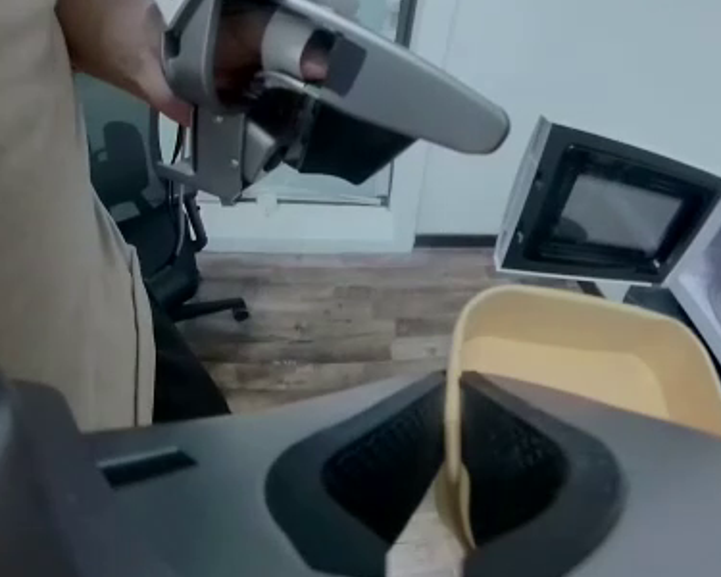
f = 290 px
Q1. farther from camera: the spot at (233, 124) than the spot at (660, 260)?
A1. nope

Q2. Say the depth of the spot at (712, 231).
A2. about 24.2 cm

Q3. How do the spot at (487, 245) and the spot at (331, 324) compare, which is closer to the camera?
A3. the spot at (331, 324)

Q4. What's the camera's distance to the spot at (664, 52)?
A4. about 48.9 cm

